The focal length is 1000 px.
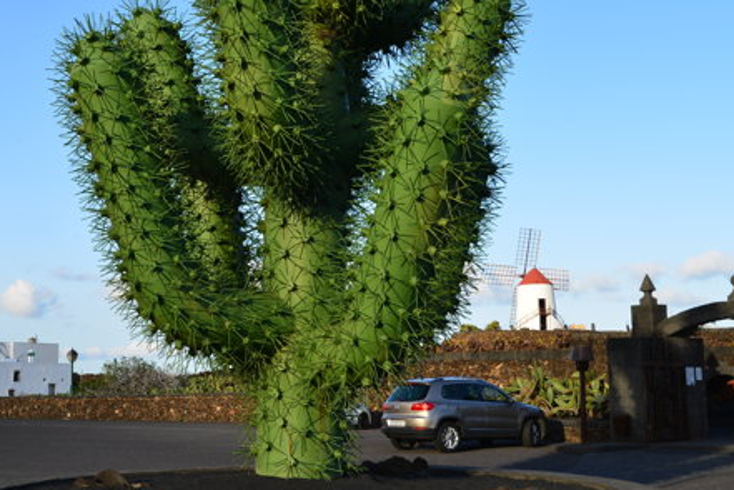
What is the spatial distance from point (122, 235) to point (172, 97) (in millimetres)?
1923

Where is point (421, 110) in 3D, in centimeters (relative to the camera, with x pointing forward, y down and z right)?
(750, -100, 40)

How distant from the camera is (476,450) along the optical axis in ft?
70.4

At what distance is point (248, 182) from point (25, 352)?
73613 millimetres

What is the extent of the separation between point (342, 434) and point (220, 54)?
357 centimetres

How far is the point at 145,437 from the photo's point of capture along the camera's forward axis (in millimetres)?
25700

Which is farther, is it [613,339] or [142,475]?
[613,339]

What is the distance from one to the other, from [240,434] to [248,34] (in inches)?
795

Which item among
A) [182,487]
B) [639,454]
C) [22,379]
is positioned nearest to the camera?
[182,487]

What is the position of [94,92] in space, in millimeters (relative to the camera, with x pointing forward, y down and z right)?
(7516, -1172, -2097)

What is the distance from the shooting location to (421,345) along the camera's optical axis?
8391 mm

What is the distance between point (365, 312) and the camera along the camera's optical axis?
7.69 meters

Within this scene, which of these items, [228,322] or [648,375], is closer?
[228,322]

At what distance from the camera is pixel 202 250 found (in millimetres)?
8980

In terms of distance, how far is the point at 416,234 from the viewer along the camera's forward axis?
758cm

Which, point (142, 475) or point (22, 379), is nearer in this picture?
point (142, 475)

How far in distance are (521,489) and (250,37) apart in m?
4.64

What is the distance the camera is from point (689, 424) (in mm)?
23813

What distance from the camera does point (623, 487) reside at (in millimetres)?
9711

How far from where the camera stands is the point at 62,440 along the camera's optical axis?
2473 centimetres

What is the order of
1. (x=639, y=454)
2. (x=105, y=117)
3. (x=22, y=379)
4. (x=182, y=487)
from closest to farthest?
1. (x=105, y=117)
2. (x=182, y=487)
3. (x=639, y=454)
4. (x=22, y=379)

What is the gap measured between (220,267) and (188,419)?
3031cm

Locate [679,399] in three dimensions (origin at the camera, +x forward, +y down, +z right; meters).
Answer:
(23.70, 3.53, 7.16)
